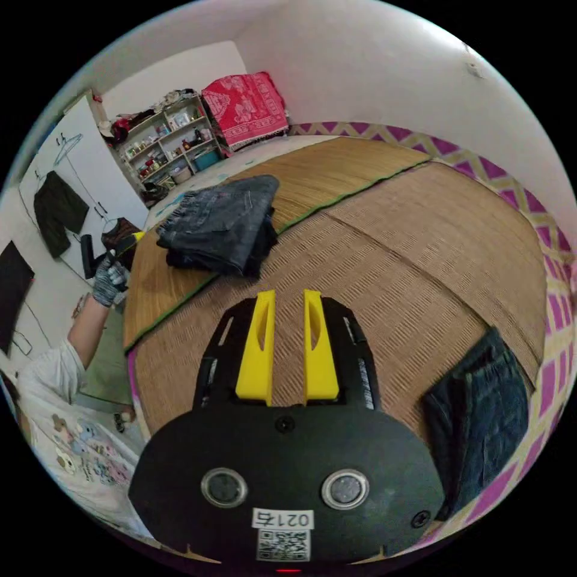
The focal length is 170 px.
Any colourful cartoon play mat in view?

No.

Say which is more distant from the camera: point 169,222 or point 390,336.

Point 169,222.

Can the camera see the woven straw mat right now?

Yes.

